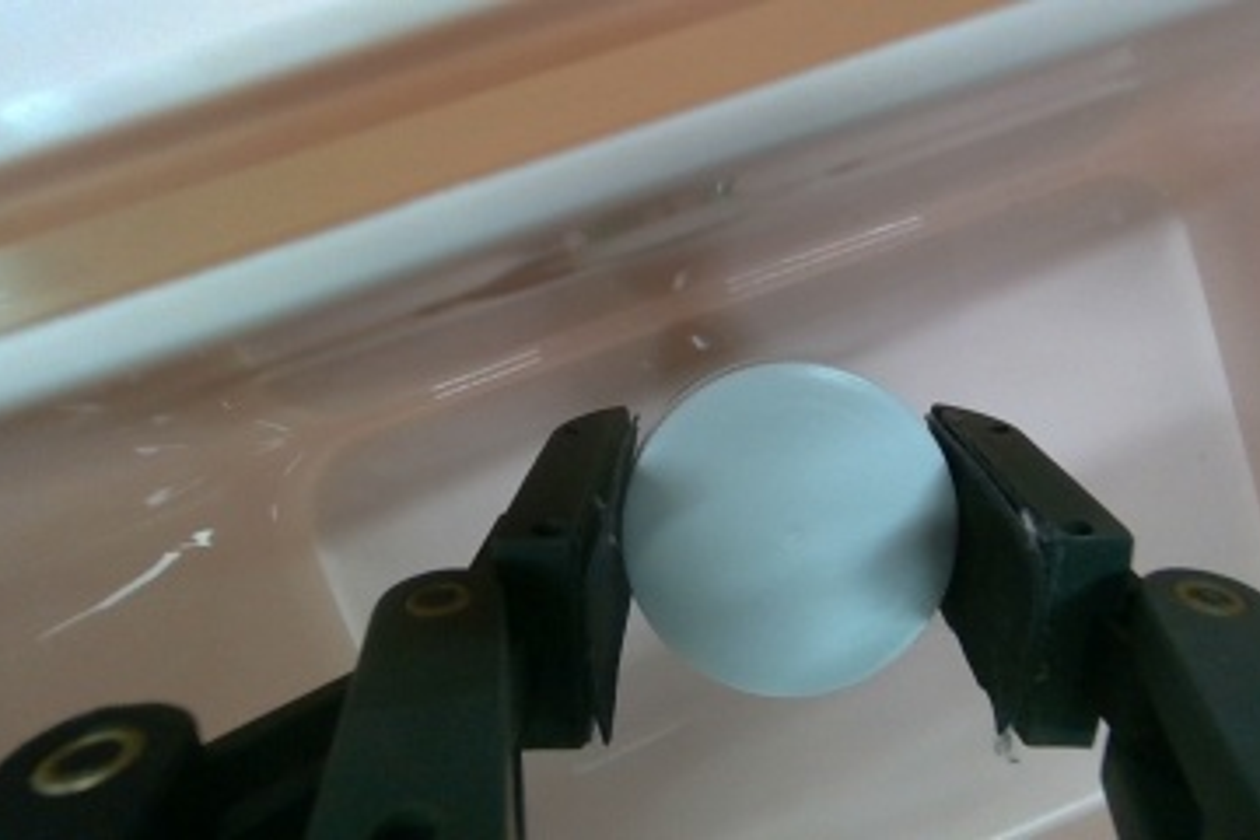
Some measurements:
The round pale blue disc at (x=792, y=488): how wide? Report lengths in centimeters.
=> approximately 3.7 cm
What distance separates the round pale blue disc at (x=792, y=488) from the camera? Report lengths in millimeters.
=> approximately 83 mm
